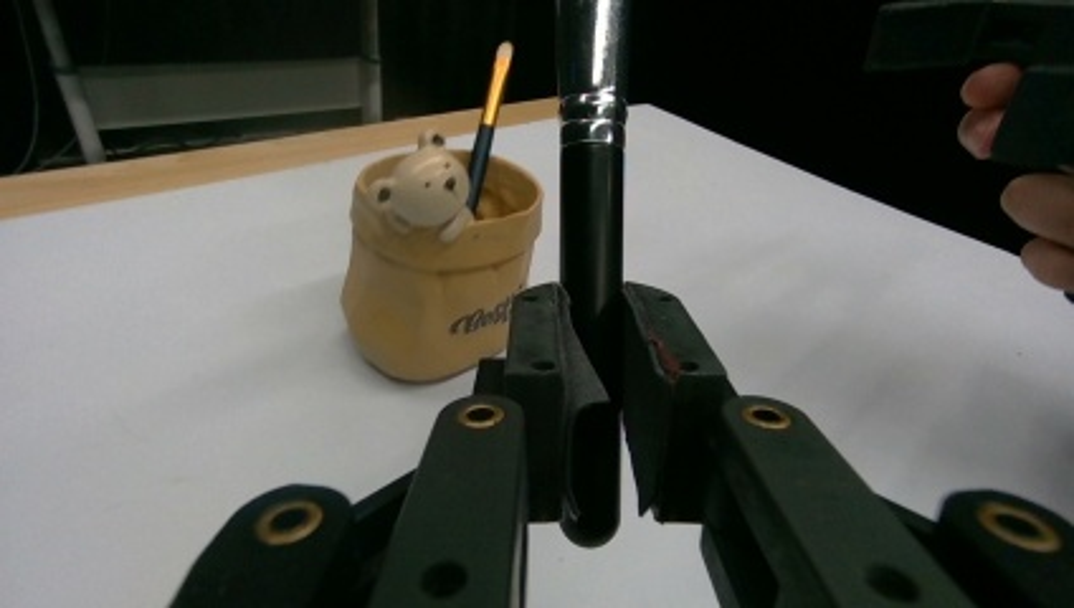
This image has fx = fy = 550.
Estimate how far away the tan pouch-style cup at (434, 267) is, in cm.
22.6
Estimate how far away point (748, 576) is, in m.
0.061
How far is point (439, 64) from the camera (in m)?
2.173
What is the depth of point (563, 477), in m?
0.076
